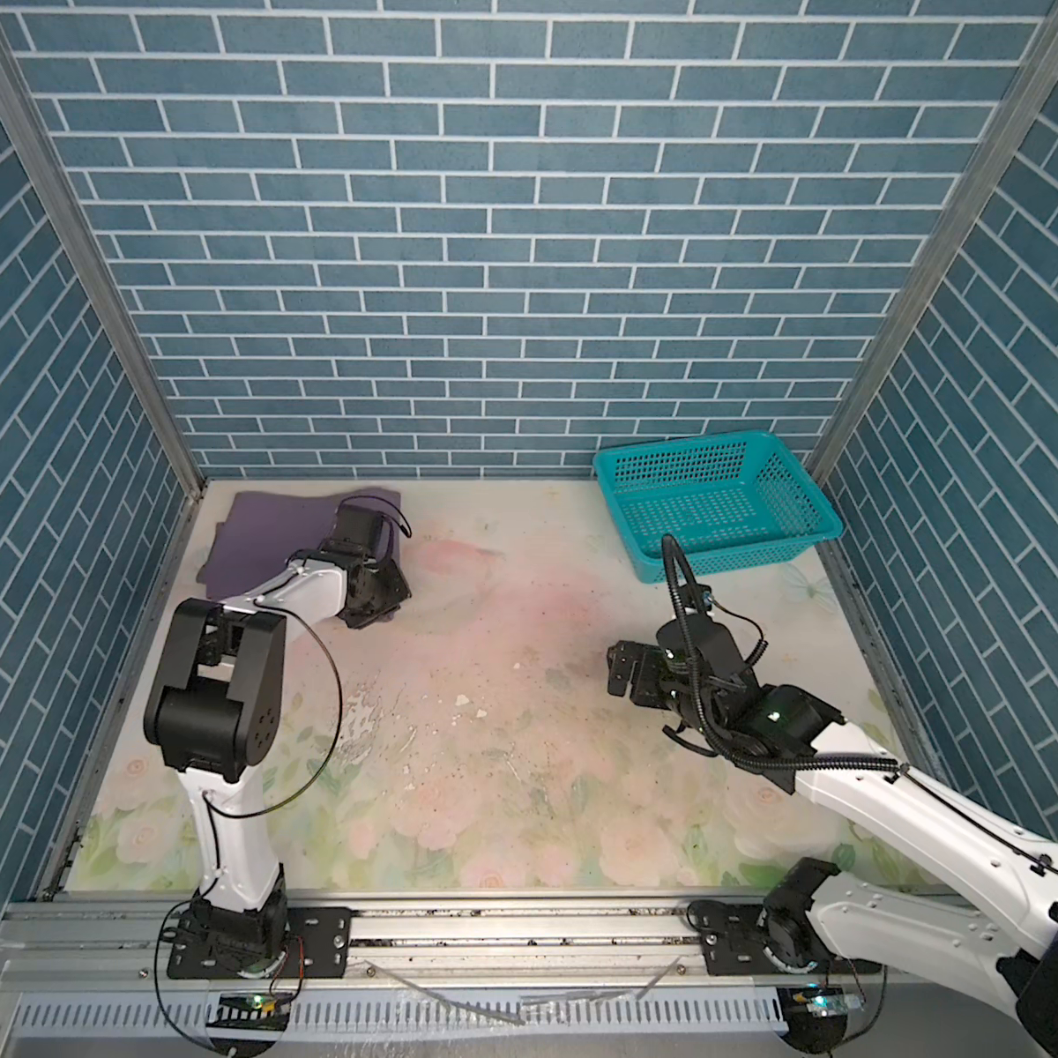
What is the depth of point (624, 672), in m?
0.743
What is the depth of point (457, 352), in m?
1.049
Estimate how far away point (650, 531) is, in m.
1.165
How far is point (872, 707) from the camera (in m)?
0.961
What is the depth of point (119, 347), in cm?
101.1
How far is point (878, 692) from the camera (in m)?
0.973
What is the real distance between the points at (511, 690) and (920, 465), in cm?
70.0
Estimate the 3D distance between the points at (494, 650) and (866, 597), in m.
0.660
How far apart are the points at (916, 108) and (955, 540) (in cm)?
55.5
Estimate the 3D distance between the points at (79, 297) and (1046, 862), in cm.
122.0
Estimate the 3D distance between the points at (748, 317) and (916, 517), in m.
0.397
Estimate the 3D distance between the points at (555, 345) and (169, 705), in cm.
78.0
